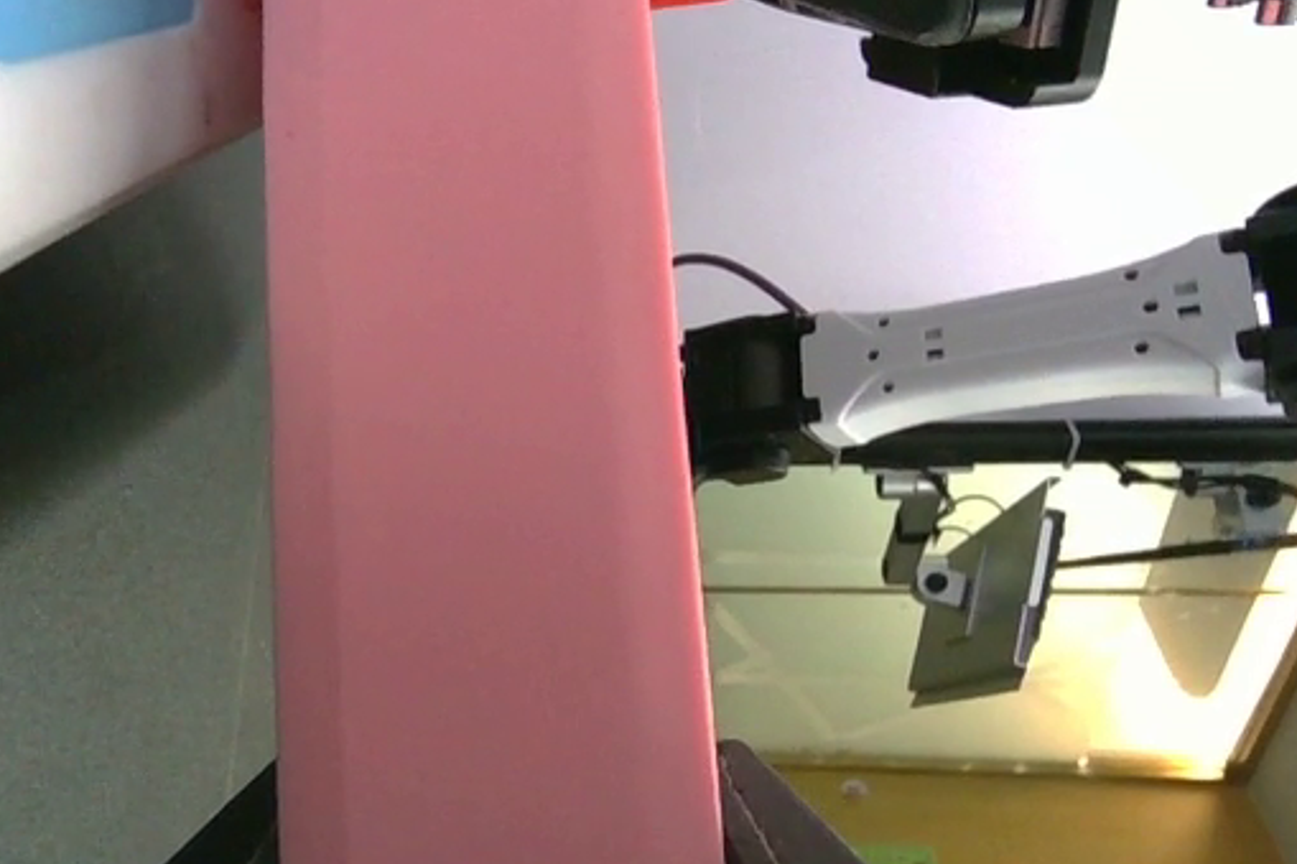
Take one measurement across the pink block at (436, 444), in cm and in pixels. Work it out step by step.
Actual size ≈ 2.9 cm
Edges: (275, 448), (683, 439)
Size in the image = sqrt((683 - 275)^2 + (448 - 439)^2) = 408 px
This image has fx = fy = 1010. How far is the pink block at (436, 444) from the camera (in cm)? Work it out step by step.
Depth = focal length * actual size / size in the image = 1010 * 2.9 / 408 = 7.2 cm
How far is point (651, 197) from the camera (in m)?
0.074
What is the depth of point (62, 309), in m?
0.135
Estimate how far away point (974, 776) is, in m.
3.009
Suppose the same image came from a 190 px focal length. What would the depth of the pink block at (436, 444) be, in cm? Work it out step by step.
Depth = focal length * actual size / size in the image = 190 * 2.9 / 408 = 1.4 cm
